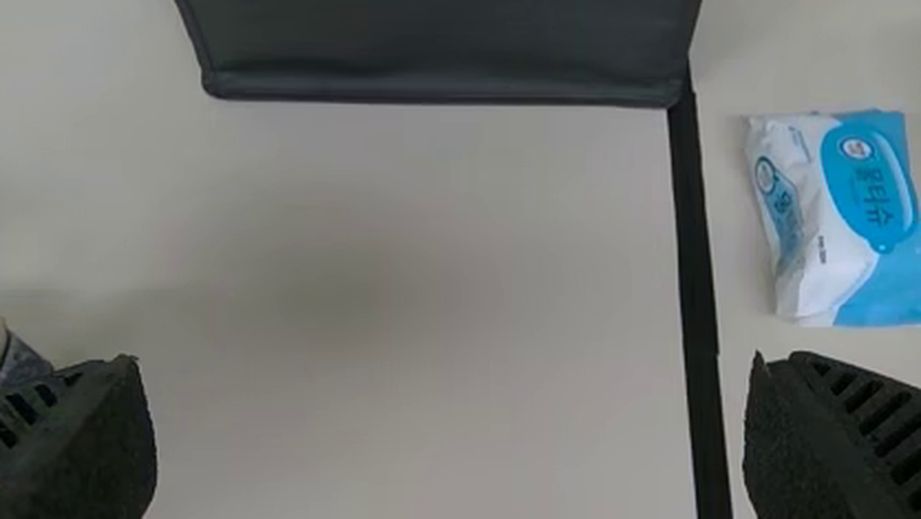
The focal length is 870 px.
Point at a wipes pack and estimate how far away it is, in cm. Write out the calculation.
Pixel: (860, 263)
Endpoints: (830, 116), (872, 326)
Size in the image = sqrt((872 - 830)^2 + (326 - 116)^2) = 214 px
True size ≈ 11.8 cm
Depth = focal length * true size / size in the image = 870 * 11.8 / 214 = 48.0 cm
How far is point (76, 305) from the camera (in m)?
0.48
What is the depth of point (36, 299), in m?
0.48
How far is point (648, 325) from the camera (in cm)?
47.9
